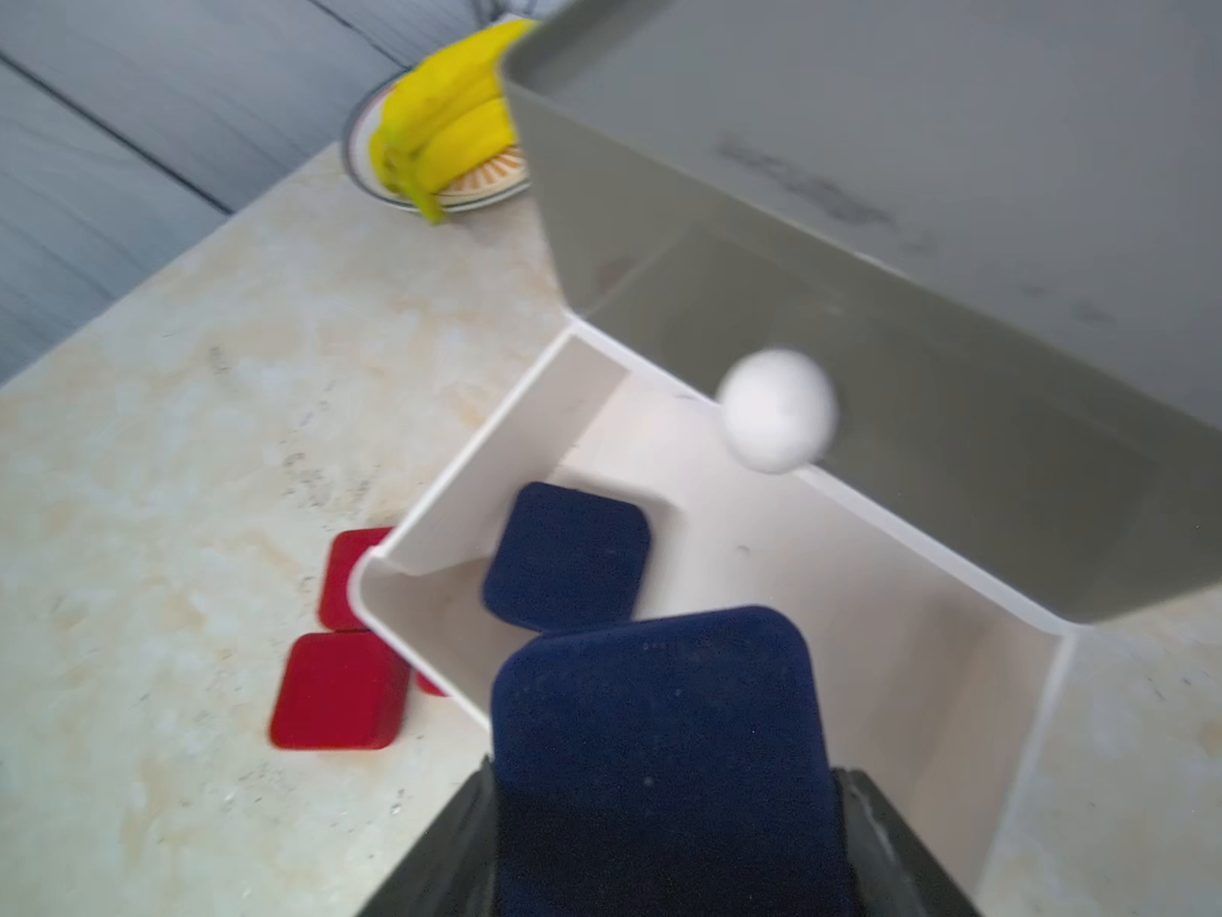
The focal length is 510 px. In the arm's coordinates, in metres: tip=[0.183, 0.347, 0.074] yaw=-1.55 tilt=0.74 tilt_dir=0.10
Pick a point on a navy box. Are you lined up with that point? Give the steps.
Navy box: at (659, 715)
Going straight down, the gripper lands at: (672, 780)
Error right in the picture ~ -0.002 m
Error up in the picture ~ 0.011 m
Picture right, in the arm's axes = (cos(yaw), sin(yaw)) = (cos(-1.55), sin(-1.55)) = (0.021, -1.000)
Picture up, in the arm's axes = (-sin(yaw), cos(yaw)) = (1.000, 0.021)
Move = error right * picture right + error up * picture up = -0.002 * (0.021, -1.000) + 0.011 * (1.000, 0.021) = (0.011, 0.002) m
Target = tip + move = (0.183, 0.347) + (0.011, 0.002) = (0.194, 0.349) m
Length of the move = sqrt(0.011**2 + 0.002**2) = 0.011 m
Lined up (within 0.02 m)? 0.011 < 0.02, so yes
